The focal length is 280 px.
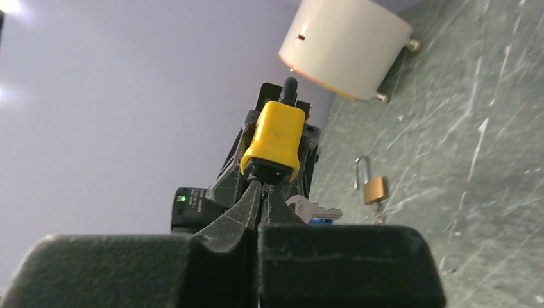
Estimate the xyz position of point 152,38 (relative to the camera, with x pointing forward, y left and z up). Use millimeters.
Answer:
(739, 333, 306)

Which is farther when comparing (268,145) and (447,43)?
(447,43)

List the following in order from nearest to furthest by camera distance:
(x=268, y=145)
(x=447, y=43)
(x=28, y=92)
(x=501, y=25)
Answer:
(x=268, y=145) < (x=501, y=25) < (x=447, y=43) < (x=28, y=92)

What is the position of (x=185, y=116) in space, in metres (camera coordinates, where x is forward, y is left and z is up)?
(0.784, 0.259, 0.102)

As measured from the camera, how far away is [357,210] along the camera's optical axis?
24.87 inches

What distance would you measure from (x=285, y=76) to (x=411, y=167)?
0.475 metres

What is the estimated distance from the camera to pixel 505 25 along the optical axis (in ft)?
1.388

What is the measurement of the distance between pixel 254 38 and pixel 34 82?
585 millimetres

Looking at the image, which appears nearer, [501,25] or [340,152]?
[501,25]

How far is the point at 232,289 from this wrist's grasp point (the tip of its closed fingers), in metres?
0.094

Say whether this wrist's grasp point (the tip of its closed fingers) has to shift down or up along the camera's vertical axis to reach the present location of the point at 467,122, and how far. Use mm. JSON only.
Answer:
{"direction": "up", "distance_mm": 67}

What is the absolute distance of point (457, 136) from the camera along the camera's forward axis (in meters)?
0.449

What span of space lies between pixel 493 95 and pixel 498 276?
255 mm

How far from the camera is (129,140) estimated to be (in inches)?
30.07

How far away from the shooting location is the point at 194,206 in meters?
0.293

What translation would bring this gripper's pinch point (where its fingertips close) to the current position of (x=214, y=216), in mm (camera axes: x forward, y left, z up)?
(144, 60, -48)

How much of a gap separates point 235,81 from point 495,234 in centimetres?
68.1

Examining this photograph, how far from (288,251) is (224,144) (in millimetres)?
805

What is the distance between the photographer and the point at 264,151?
136 mm

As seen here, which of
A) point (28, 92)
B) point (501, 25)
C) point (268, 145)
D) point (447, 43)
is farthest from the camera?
point (28, 92)

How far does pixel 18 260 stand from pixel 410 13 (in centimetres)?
119.6

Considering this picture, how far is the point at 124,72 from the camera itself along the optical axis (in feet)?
2.421

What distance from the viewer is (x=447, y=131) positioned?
1.539 ft

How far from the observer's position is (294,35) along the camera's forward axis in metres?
0.575

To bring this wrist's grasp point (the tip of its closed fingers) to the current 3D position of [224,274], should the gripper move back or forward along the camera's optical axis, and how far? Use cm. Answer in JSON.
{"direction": "back", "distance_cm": 10.0}

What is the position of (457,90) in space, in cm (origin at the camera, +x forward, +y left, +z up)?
(47.3, -30.8, 10.6)

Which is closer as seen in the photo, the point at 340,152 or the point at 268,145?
the point at 268,145
